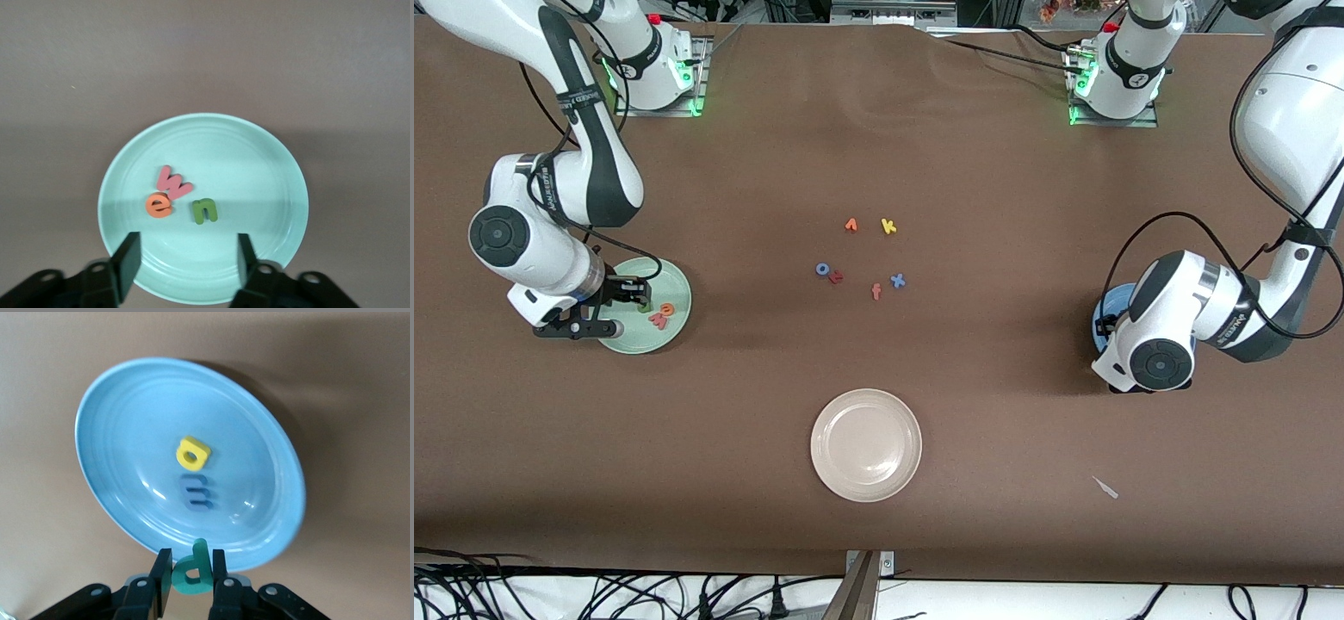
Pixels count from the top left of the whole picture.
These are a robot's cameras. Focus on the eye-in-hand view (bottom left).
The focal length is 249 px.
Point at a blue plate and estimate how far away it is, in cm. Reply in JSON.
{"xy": [122, 427], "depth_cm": 21.4}
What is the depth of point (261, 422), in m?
0.159
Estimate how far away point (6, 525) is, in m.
0.420
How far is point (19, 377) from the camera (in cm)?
23.4
